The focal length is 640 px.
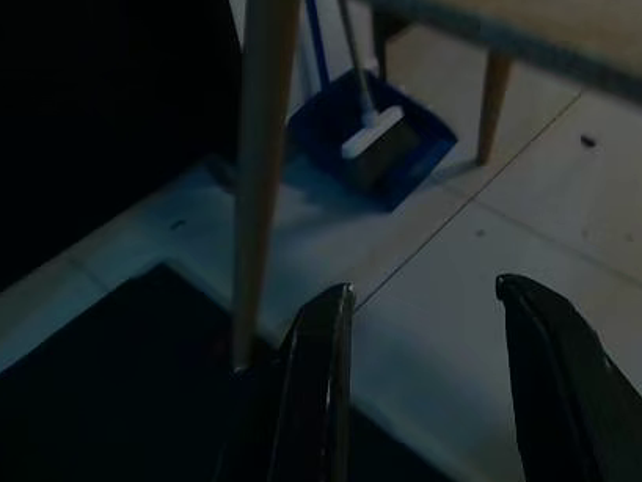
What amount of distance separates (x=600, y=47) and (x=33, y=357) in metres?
1.031

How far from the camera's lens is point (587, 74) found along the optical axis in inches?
10.02

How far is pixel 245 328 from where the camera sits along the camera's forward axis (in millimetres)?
896

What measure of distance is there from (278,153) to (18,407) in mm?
632

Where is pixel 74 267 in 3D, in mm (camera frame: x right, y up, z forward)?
(-439, -46, 1193)

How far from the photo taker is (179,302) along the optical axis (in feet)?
3.600

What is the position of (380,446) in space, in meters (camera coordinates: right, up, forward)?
(0.082, -0.279, 0.879)

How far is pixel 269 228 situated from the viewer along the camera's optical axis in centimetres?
75.5

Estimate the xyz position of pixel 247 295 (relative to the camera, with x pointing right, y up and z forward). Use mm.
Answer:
(-93, -70, 836)

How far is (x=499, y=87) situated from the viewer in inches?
40.13

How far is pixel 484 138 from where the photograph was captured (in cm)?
115.7

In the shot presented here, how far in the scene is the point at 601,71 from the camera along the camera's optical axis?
250mm

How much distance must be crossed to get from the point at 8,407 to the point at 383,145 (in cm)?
74.3

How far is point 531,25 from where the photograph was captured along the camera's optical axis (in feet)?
0.885

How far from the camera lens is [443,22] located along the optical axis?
0.298 meters

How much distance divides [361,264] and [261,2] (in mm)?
628
